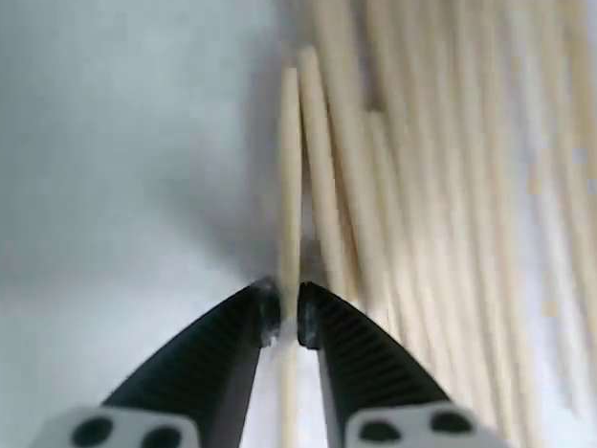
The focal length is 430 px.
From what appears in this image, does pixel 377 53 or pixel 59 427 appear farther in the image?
pixel 377 53

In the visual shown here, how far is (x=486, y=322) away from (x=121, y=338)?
122mm

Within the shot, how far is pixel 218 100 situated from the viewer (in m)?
0.129

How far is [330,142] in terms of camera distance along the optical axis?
5.00 inches

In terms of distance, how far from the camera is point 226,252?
0.141 m

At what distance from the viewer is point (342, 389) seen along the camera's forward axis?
0.296 feet

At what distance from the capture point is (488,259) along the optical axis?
13.9 cm

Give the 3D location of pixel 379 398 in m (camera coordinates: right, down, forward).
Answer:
(0.016, 0.035, 0.086)

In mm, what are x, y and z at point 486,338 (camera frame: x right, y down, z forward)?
(63, 39, 145)

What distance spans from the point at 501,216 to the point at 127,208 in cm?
11.8

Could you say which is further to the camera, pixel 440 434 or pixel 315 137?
pixel 315 137

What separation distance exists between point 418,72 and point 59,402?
16.0cm

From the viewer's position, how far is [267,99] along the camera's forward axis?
0.130 m

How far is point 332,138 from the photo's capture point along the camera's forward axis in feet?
0.420

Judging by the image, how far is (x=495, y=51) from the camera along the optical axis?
130mm

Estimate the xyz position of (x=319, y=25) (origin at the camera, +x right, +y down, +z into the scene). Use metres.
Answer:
(0.006, -0.057, 0.123)

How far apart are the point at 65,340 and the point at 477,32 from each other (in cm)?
16.4

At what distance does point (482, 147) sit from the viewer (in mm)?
132

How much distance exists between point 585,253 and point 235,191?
11.9 centimetres

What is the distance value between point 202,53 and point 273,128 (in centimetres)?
2.9

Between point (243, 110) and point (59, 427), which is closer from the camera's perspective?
point (59, 427)
